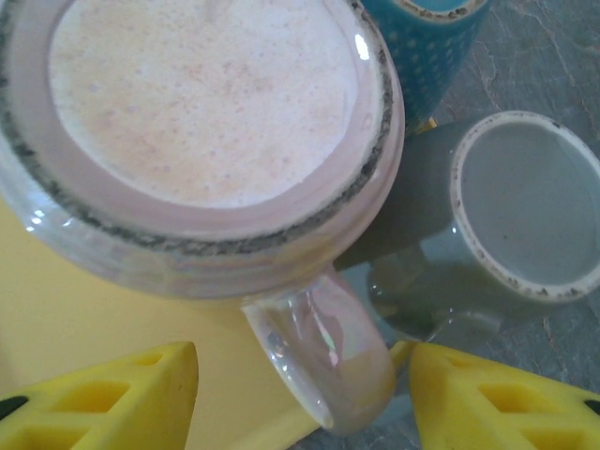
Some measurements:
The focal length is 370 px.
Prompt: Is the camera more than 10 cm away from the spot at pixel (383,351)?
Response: No

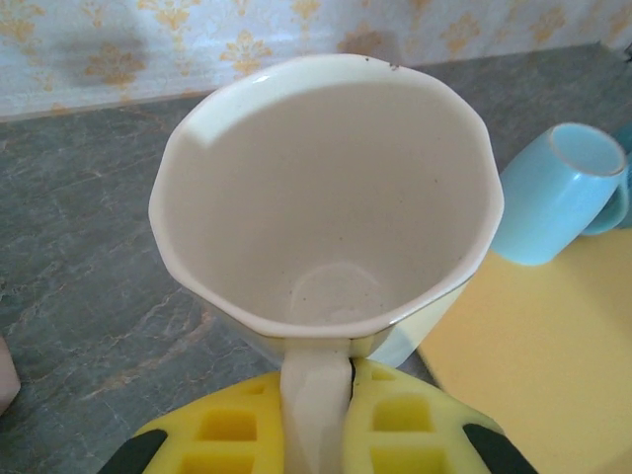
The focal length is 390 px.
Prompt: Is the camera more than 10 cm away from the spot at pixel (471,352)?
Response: Yes

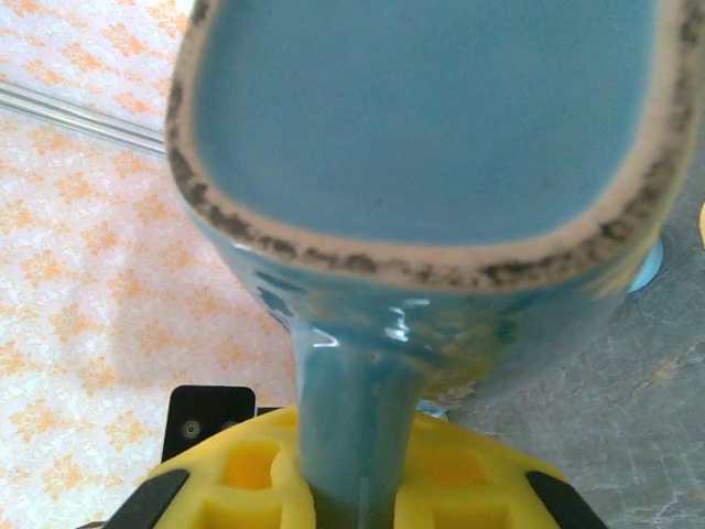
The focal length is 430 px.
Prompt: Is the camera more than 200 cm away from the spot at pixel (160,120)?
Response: No

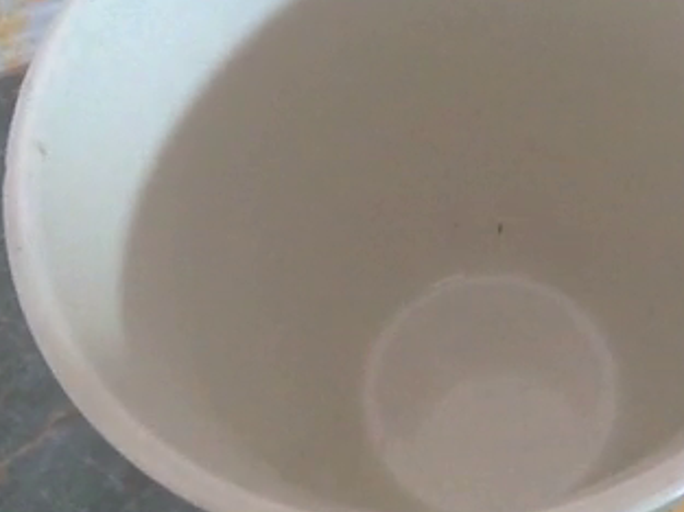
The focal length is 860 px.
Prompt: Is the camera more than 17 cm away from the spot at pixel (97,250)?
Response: No

